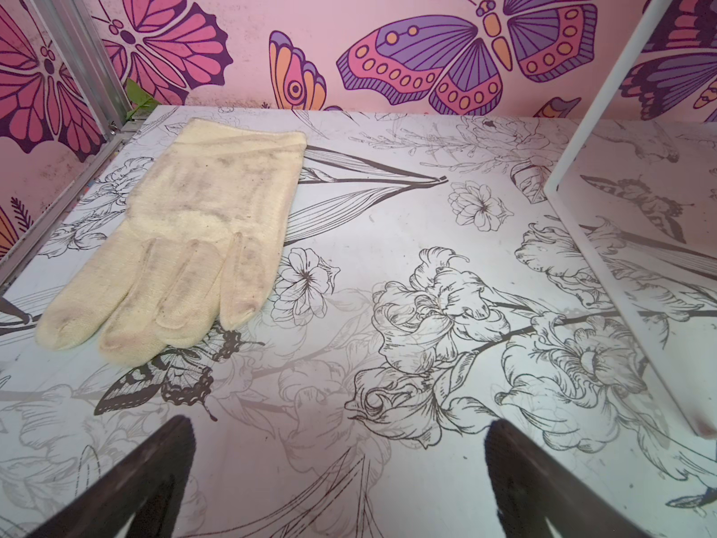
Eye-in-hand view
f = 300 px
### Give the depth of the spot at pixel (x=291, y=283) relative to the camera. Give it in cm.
21.5 cm.

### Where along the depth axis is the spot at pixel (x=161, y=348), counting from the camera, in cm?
17.2 cm.

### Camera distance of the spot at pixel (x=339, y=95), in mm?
392 mm.

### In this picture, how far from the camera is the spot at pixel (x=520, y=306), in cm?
21.5 cm.

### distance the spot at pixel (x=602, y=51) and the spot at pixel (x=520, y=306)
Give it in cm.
36.0 cm.

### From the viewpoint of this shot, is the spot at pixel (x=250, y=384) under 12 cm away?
Nope.

